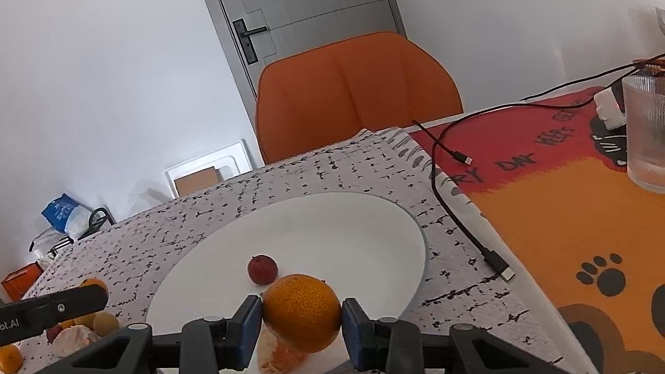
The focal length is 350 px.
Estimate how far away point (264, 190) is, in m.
0.454
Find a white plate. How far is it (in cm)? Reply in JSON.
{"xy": [359, 242], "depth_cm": 27.0}
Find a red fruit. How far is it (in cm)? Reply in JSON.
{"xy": [261, 267], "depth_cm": 27.6}
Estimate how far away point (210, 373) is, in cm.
6.7
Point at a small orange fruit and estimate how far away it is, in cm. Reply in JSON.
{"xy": [300, 305], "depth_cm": 12.2}
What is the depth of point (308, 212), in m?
0.311
